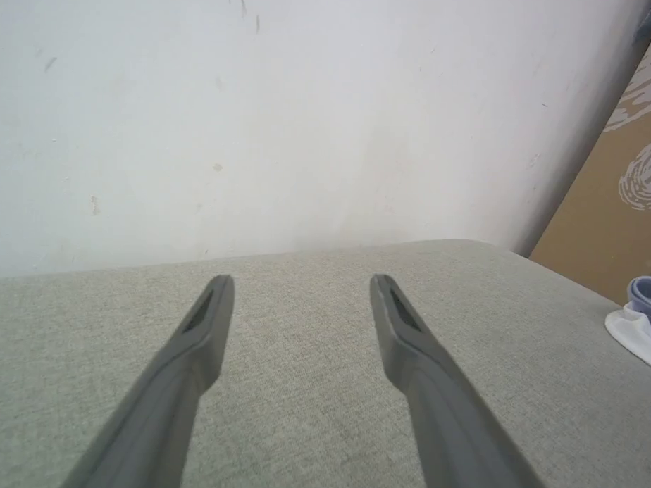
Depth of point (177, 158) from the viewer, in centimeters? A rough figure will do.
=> 37
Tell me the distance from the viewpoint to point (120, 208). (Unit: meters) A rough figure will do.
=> 0.36
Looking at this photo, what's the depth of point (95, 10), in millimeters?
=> 262
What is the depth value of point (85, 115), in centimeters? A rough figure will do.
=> 30
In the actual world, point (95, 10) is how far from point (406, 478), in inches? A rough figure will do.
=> 15
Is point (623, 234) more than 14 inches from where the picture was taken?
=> Yep
